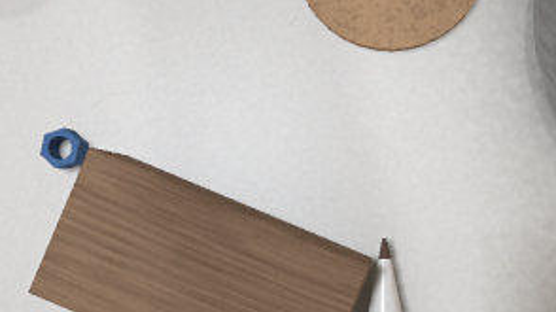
Q: From the nut located at (55, 142), how far is the block located at (201, 277)? [cm] Just the number.
A: 9.9
Q: For the block located at (201, 277) and the nut located at (55, 142), which is farther from the camera?
A: nut
Q: What's the camera's distance to the spot at pixel (297, 10)? [cm] Just the number.
A: 24.3
Q: Please report the distance between the lens and the spot at pixel (367, 193). [cm] Just the number.
A: 22.8
Q: Say the depth of the spot at pixel (120, 140). [cm] Just the number.
A: 25.1
Q: Can you tell how far the spot at pixel (543, 169) is from the camera? [cm] Just the number.
A: 21.5
Q: Estimate the distance between the camera and the spot at pixel (156, 67). [cm] Just the number.
A: 25.2
